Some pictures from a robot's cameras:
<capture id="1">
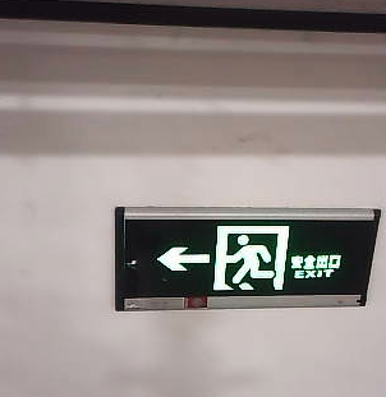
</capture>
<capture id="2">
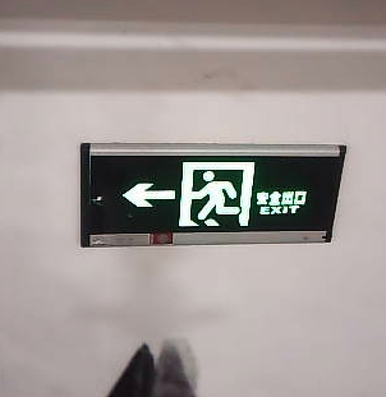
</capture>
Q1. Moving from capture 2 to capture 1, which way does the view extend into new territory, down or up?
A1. up

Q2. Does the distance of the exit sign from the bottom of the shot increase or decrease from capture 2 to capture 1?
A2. decrease

